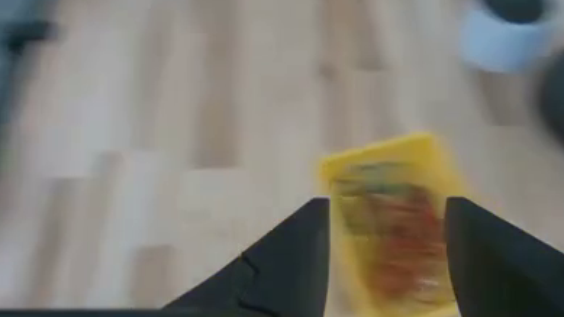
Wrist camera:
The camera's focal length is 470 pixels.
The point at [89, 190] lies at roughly 46.6 cm from the camera.
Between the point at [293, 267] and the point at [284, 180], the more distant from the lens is the point at [284, 180].
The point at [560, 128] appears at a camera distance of 44.2 cm.
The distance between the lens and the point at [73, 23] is 58.0 cm.
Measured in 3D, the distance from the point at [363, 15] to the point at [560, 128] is 26.7 cm.
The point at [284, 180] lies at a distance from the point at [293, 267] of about 38.8 cm.
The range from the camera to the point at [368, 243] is 40.8 cm.
